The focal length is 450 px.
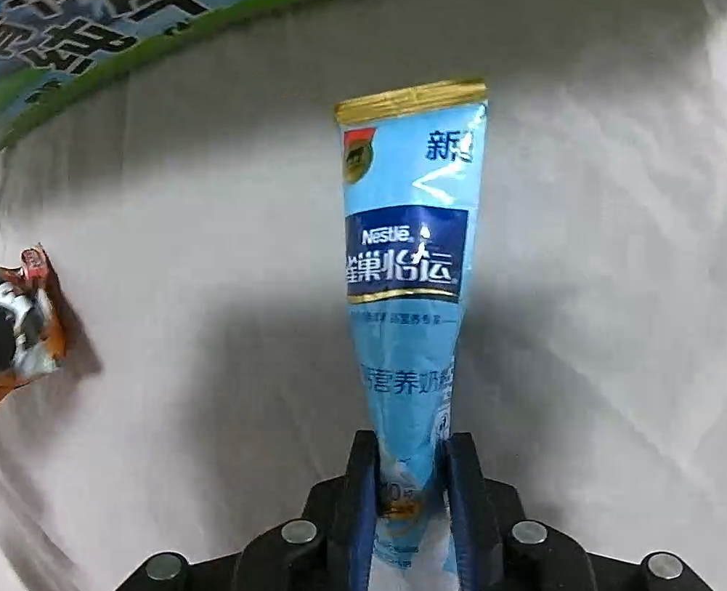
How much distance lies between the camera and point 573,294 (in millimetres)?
102

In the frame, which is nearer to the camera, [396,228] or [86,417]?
[396,228]

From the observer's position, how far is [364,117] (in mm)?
88

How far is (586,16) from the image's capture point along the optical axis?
0.093m

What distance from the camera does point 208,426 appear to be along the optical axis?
137 mm

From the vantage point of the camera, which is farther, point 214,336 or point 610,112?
point 214,336

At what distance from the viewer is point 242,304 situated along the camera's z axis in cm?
12.9

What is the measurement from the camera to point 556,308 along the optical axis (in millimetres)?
103

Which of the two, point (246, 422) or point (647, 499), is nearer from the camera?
point (647, 499)

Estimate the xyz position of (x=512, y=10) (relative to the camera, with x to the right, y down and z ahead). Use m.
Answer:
(0.037, -0.078, 0.099)

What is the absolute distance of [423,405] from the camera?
0.306ft

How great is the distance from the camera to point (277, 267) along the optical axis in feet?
0.409

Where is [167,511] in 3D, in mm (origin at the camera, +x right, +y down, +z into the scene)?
(-79, 81, 148)

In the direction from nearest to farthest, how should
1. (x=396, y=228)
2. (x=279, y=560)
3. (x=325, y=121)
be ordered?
(x=279, y=560)
(x=396, y=228)
(x=325, y=121)

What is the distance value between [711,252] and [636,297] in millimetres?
26

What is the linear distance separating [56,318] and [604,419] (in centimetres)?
19.4

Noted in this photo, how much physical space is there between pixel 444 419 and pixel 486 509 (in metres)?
0.026

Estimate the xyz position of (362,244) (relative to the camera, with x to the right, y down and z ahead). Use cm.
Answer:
(0.0, -1.0, 9.1)

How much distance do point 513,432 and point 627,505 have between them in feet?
0.142

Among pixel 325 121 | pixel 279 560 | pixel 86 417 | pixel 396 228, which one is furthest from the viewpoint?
pixel 86 417

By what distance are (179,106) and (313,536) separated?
5.11 inches

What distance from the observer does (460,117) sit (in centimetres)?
8.3

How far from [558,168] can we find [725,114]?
0.181 feet
